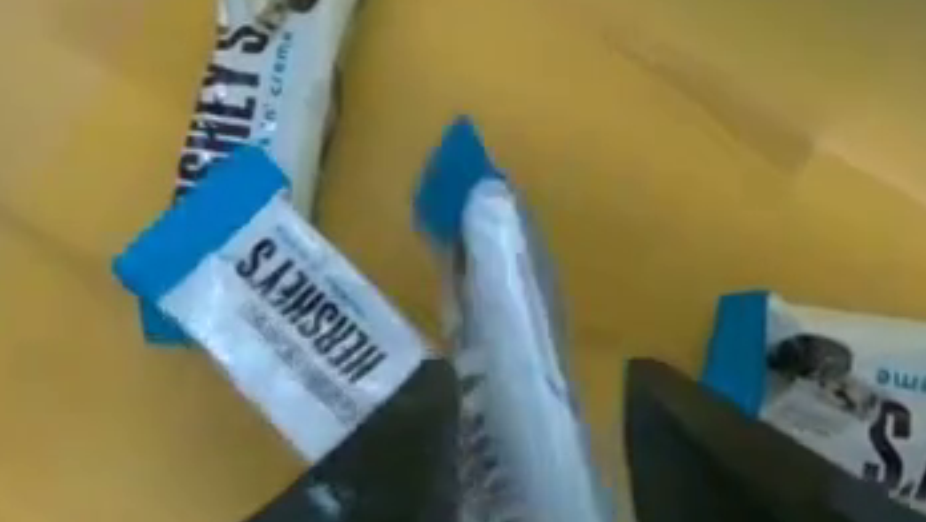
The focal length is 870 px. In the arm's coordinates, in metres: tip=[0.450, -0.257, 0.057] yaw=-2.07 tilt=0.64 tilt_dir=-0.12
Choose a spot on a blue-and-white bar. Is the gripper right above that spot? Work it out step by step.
Blue-and-white bar: pixel (525, 424)
Spot straight below the gripper: (590, 413)
Gap right in the picture: about -0.009 m
Gap up in the picture: about -0.002 m
Picture right, in the arm's axes = (cos(yaw), sin(yaw)) = (cos(-2.07), sin(-2.07)) = (-0.479, -0.878)
Picture up, in the arm's axes = (-sin(yaw), cos(yaw)) = (0.878, -0.479)
Move = gap right * picture right + gap up * picture up = -0.009 * (-0.479, -0.878) + (-0.002) * (0.878, -0.479) = (0.003, 0.009) m
Target = tip + move = (0.450, -0.257) + (0.003, 0.009) = (0.453, -0.248) m
Length of the move = sqrt(0.003^2 + 0.009^2) = 0.009 m
Lined up (within 0.02 m)? 0.009 < 0.02, so yes
